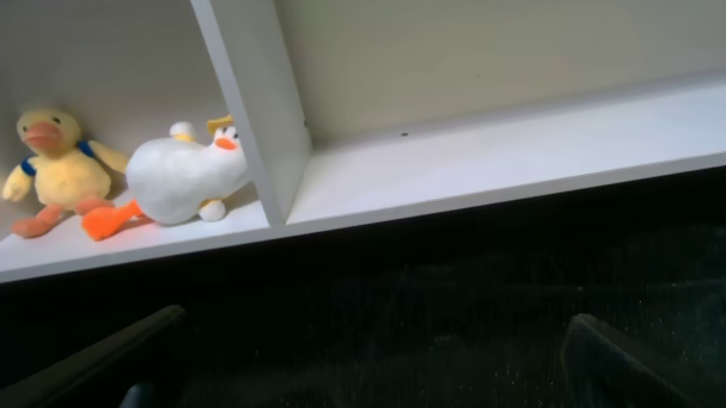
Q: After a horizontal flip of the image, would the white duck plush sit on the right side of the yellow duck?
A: no
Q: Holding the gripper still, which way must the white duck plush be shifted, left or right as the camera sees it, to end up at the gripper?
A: right
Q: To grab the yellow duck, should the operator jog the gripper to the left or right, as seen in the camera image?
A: left
